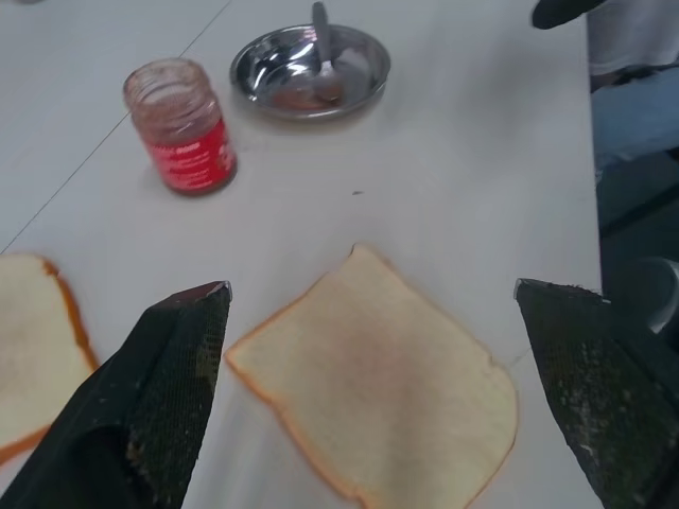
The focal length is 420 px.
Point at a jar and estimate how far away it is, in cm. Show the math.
Location: (171, 100)
Edges: (156, 60), (205, 192)
Span in pixels = √((205 - 156)² + (192 - 60)²) = 141 px
Real span ≈ 9.0 cm
Distance = focal length × real span / span in pixels = 420 × 9.0 / 141 = 26.8 cm
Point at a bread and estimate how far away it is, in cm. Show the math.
Location: (397, 405)
Edges: (308, 459), (464, 331)
Span in pixels = √((464 - 308)² + (459 - 331)²) = 202 px
Real span ≈ 11.0 cm
Distance = focal length × real span / span in pixels = 420 × 11.0 / 202 = 22.9 cm
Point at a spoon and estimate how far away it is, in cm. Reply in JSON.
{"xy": [329, 89], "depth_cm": 37.7}
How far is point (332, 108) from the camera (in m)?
0.34
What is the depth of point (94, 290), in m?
0.27
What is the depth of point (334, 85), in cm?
38.0
